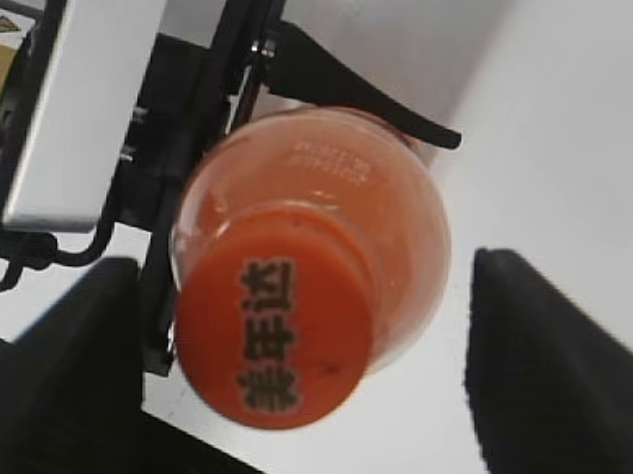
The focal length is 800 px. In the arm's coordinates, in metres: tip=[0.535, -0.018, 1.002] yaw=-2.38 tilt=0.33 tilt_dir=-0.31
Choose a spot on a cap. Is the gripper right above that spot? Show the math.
Cap: at (273, 340)
Where the gripper would land: (306, 314)
Error right in the picture ≈ -0.004 m
Error up in the picture ≈ -0.001 m
Picture right, in the arm's axes = (cos(yaw), sin(yaw)) = (cos(-2.38), sin(-2.38)) = (-0.724, -0.690)
Picture up, in the arm's axes = (-sin(yaw), cos(yaw)) = (0.690, -0.724)
Move = error right · picture right + error up · picture up = -0.004 · (-0.724, -0.690) + (-0.001) · (0.690, -0.724) = (0.002, 0.003) m
Target = tip + move = (0.535, -0.018) + (0.002, 0.003) = (0.537, -0.015) m
Length of the move = √(0.002² + 0.003²) = 0.004 m
Lined up (within 0.02 m)? 0.004 < 0.02, so yes
